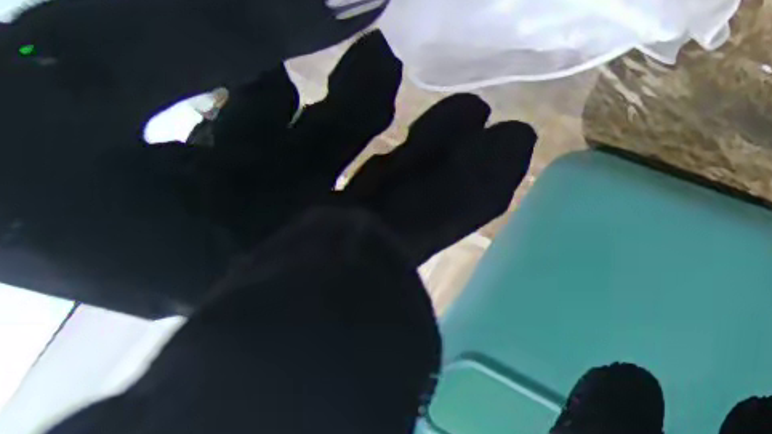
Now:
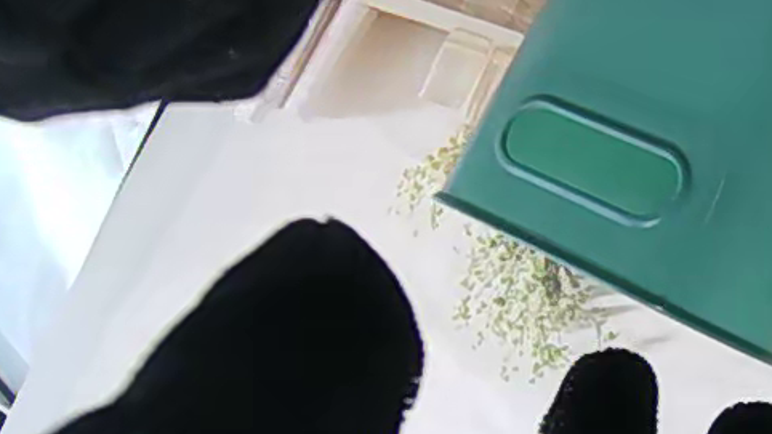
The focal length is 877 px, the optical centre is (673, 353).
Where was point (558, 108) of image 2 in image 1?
[490, 369]
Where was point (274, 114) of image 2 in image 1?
hidden
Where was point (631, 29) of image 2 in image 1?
[578, 290]
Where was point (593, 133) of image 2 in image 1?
[528, 401]
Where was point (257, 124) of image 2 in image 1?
hidden
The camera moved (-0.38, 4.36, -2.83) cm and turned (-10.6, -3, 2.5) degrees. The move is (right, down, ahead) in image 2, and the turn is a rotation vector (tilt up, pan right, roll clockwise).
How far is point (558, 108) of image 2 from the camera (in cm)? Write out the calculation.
In image 1: (490, 369)
Lens distortion: small
Without the rotation = (490, 369) rotated by (10.6, 3, -2.5) degrees = (533, 213)
Disparity in y = 213 - 108 = 105 px
Pixels from centre = 213 - 353 = -140 px
Depth = (focal length * move down - pixels from centre * move ahead) / disparity = (877 * 4.36 - (-140) * (-2.83)) / 105 = (3823.72 - 396.2) / 105 = 3427.52 / 105 = 32.6 cm
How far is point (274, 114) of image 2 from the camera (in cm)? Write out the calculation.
In image 1: hidden, so can't triangulate
Estimated depth: about 102.1 cm
